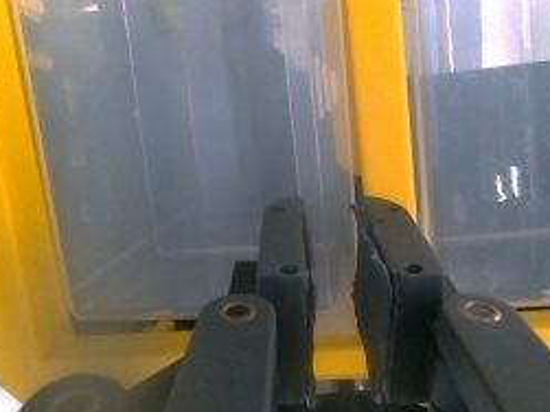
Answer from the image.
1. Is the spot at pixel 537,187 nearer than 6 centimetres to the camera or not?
nope
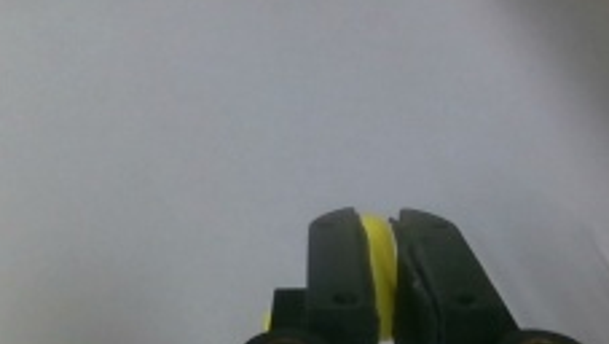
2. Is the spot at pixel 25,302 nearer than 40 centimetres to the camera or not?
yep
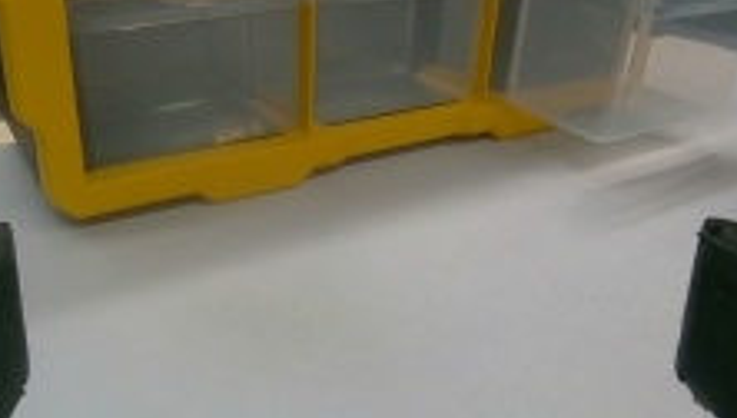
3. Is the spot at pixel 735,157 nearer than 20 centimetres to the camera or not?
nope
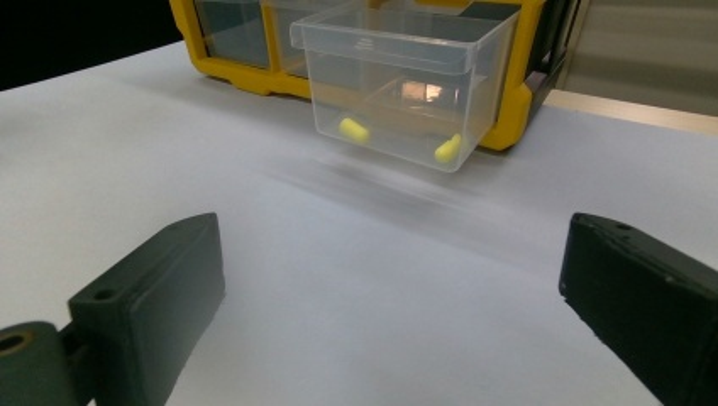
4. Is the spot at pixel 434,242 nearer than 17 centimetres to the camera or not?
nope
